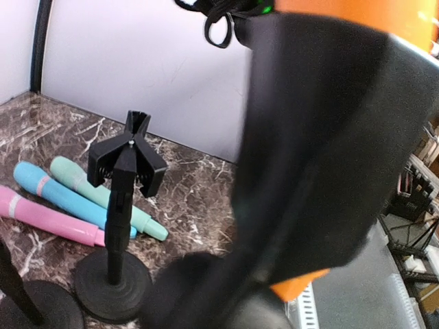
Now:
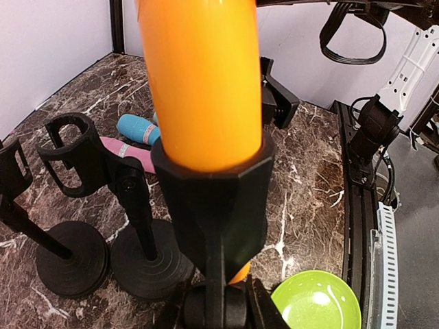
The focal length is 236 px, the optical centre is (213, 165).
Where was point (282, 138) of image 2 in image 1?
[183, 195]
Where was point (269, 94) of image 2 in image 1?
[133, 157]
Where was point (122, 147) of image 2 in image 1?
[14, 198]
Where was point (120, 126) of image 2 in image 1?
[16, 174]
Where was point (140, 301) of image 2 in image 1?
out of view
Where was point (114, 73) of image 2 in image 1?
[24, 114]
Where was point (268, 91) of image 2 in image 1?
[133, 153]
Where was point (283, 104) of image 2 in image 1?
[147, 170]
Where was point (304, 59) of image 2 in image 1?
[215, 113]
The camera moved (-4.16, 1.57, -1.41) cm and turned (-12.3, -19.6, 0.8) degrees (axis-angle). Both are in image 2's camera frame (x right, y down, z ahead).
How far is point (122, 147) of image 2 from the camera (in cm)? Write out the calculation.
In image 1: (14, 198)
Lens distortion: too large to triangulate
Estimated depth ≈ 35.4 cm
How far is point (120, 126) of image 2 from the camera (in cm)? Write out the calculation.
In image 1: (16, 174)
Lens distortion: too large to triangulate
Estimated depth ≈ 39.5 cm
